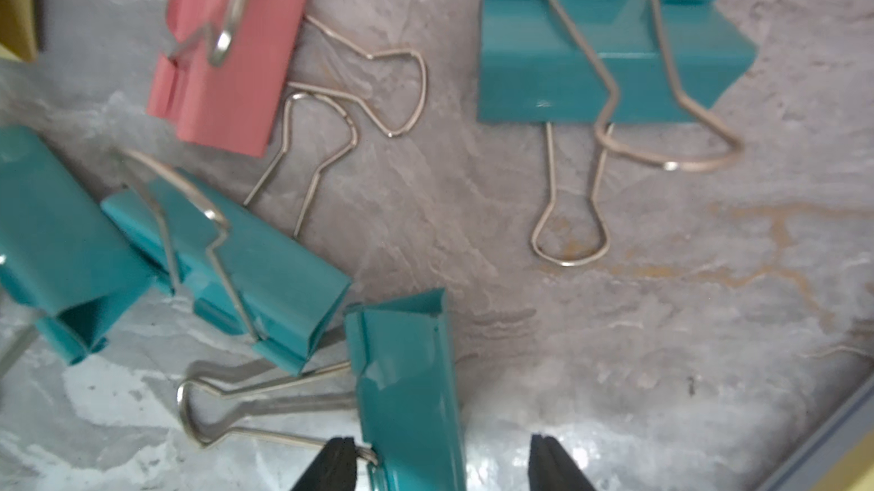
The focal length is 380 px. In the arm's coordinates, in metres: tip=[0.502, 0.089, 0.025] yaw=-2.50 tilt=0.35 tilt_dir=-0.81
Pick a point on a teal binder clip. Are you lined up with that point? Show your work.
Teal binder clip: pixel (267, 292)
Spot straight below the gripper: (448, 456)
Error right in the image ≈ -0.039 m
Error up in the image ≈ 0.042 m
Image right, in the arm's axes = (cos(yaw), sin(yaw)) = (cos(-2.50), sin(-2.50)) = (-0.801, -0.598)
Image up, in the arm's axes = (-sin(yaw), cos(yaw)) = (0.598, -0.801)
Move = error right · image right + error up · image up = -0.039 · (-0.801, -0.598) + 0.042 · (0.598, -0.801) = (0.056, -0.010) m
New position = tip + move = (0.502, 0.089) + (0.056, -0.010) = (0.558, 0.079) m
Length of the move = √(0.056² + (-0.010)²) = 0.057 m
Lined up (within 0.02 m)? 0.057 ≥ 0.02, so no
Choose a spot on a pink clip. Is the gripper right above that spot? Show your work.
Pink clip: pixel (218, 98)
Spot straight below the gripper: (448, 456)
Error right in the image ≈ -0.049 m
Error up in the image ≈ 0.079 m
Image right, in the arm's axes = (cos(yaw), sin(yaw)) = (cos(-2.50), sin(-2.50)) = (-0.801, -0.598)
Image up, in the arm's axes = (-sin(yaw), cos(yaw)) = (0.598, -0.801)
Move = error right · image right + error up · image up = -0.049 · (-0.801, -0.598) + 0.079 · (0.598, -0.801) = (0.086, -0.034) m
New position = tip + move = (0.502, 0.089) + (0.086, -0.034) = (0.588, 0.055) m
Length of the move = √(0.086² + (-0.034)²) = 0.092 m
Lined up (within 0.02 m)? 0.092 ≥ 0.02, so no
